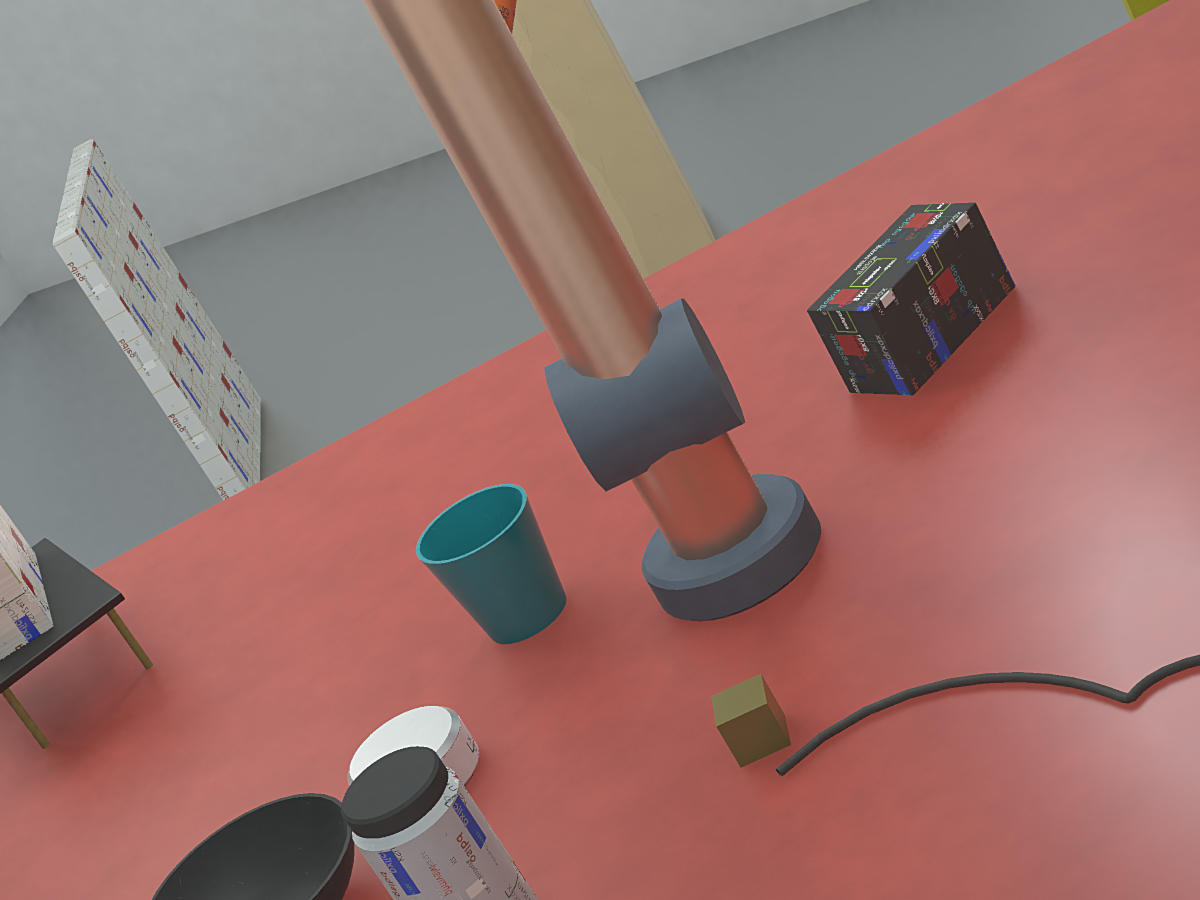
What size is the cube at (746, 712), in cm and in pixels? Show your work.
Physical size ≈ 4.6 cm
Endpoints: (734, 686), (766, 755)
Apparent size = √((766 - 734)² + (755 - 686)²) = 76 px
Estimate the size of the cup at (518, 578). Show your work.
Physical size ≈ 11.2 cm
Endpoints: (454, 504), (554, 620)
Apparent size = √((554 - 454)² + (620 - 504)²) = 153 px
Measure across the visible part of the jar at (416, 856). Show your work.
Physical size ≈ 6.9 cm
Endpoints: (380, 880), (481, 813)
Apparent size = √((481 - 380)² + (880 - 813)²) = 121 px
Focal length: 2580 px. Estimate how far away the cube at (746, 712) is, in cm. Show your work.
Depth = focal length · physical size / apparent size = 2580 · 4.6 / 76 = 156.2 cm
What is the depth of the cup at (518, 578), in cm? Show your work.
Depth = focal length · physical size / apparent size = 2580 · 11.2 / 153 = 188.9 cm
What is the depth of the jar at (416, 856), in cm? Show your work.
Depth = focal length · physical size / apparent size = 2580 · 6.9 / 121 = 147.1 cm
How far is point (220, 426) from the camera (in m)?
4.330
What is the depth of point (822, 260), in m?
2.100
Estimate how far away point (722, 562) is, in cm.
169.9
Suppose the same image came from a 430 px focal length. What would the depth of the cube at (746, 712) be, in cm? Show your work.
Depth = focal length · physical size / apparent size = 430 · 4.6 / 76 = 26.0 cm
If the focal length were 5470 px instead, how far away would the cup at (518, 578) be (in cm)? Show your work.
Depth = focal length · physical size / apparent size = 5470 · 11.2 / 153 = 400.4 cm
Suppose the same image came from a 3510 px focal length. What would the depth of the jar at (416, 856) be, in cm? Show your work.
Depth = focal length · physical size / apparent size = 3510 · 6.9 / 121 = 200.2 cm
